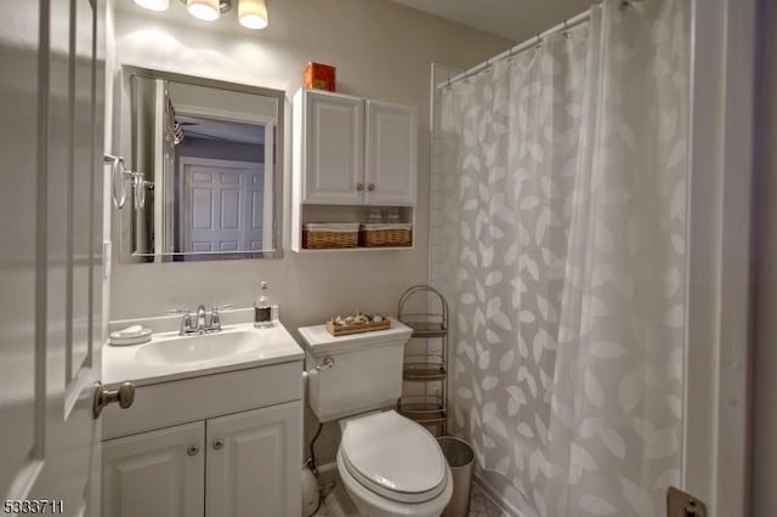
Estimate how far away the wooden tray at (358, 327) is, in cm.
179.6
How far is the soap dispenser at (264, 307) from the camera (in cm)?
176.9
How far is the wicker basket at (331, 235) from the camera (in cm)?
181.5
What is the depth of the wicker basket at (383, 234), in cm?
195.6
